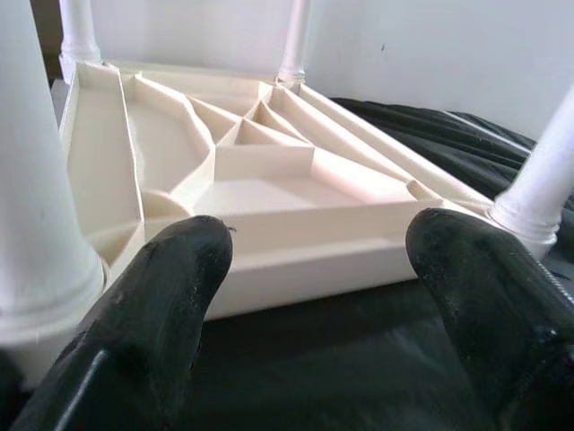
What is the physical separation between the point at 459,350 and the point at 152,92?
45.2cm

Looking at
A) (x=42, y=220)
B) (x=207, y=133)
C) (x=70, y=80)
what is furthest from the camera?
(x=70, y=80)

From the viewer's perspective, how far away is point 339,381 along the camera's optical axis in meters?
0.19

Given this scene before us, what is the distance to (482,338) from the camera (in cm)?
7.0

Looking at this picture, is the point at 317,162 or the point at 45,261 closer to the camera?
the point at 45,261

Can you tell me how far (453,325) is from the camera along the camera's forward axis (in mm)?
80

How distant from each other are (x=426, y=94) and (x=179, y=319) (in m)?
0.90

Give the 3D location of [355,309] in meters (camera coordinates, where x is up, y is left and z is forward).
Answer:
(-0.058, -0.040, 0.229)

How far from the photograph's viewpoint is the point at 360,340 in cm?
21.2

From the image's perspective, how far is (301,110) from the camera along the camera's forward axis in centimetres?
51.7

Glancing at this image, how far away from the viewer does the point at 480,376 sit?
0.231 ft

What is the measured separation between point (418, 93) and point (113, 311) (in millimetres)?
890

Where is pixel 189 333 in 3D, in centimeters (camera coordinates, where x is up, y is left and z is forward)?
(-2.3, 2.0, 7.3)

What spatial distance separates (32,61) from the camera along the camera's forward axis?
11.4cm

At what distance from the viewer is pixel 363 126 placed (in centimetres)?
42.9

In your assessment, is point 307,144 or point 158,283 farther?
point 307,144

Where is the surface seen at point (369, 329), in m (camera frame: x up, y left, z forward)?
(-0.068, -0.047, 0.219)

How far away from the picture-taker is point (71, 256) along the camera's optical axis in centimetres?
14.1

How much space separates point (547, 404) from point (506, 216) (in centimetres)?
27.6

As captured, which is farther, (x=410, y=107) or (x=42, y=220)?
(x=410, y=107)

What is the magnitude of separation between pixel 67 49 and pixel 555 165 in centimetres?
54.8

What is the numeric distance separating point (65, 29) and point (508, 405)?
58.0cm

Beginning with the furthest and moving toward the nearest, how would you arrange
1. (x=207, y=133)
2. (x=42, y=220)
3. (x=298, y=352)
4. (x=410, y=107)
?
(x=410, y=107), (x=207, y=133), (x=298, y=352), (x=42, y=220)
